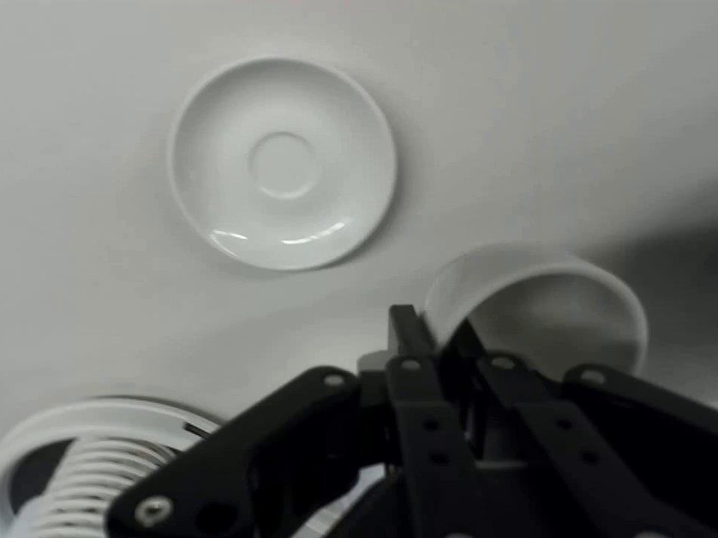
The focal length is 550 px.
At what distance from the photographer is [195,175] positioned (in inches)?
11.86

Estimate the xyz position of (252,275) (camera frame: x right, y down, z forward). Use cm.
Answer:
(-6.8, 0.4, 34.7)

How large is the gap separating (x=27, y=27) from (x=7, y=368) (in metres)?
0.241

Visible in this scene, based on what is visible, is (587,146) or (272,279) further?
(272,279)

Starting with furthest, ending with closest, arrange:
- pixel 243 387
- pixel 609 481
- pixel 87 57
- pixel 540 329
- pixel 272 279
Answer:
pixel 243 387 > pixel 272 279 > pixel 87 57 > pixel 540 329 > pixel 609 481

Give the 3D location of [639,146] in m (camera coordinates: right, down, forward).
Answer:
(0.152, -0.067, 0.308)

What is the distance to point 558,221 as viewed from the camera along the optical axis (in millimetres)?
330

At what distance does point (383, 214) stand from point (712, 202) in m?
0.188

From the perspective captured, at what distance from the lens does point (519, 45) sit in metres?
0.280

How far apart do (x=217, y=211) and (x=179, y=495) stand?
9.64 inches

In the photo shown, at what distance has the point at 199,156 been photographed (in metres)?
0.296

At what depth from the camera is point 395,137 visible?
11.92 inches

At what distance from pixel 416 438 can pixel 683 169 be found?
291 mm

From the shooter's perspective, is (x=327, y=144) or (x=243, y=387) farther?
(x=243, y=387)

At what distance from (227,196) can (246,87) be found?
63 millimetres

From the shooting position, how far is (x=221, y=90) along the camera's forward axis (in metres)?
0.278

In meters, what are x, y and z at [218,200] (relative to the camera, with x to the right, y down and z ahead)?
(-0.081, -0.039, 0.311)

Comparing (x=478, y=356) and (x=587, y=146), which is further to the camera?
(x=587, y=146)

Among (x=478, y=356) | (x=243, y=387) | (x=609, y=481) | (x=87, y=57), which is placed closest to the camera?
(x=609, y=481)

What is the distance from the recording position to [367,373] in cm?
13.3

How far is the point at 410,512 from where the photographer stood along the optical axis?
77mm

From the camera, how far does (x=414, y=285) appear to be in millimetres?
352
